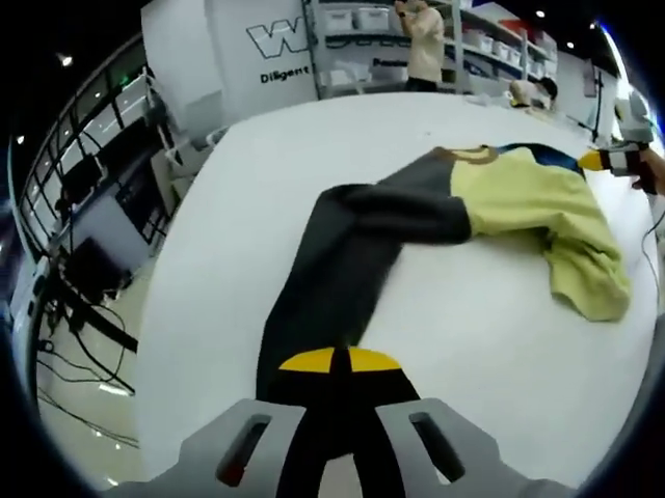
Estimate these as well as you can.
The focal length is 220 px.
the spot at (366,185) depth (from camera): 8 inches.
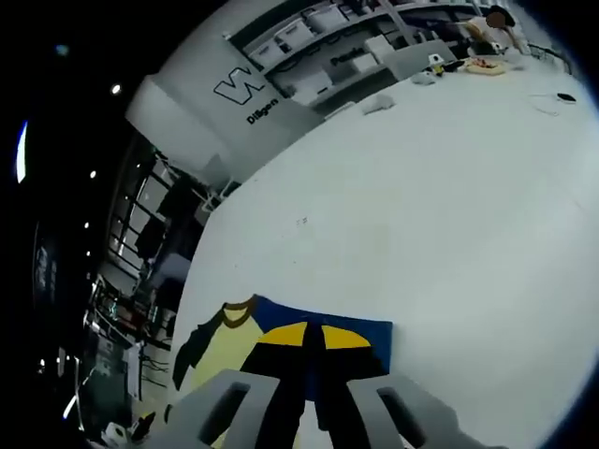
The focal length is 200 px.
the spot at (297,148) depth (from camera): 32 inches.
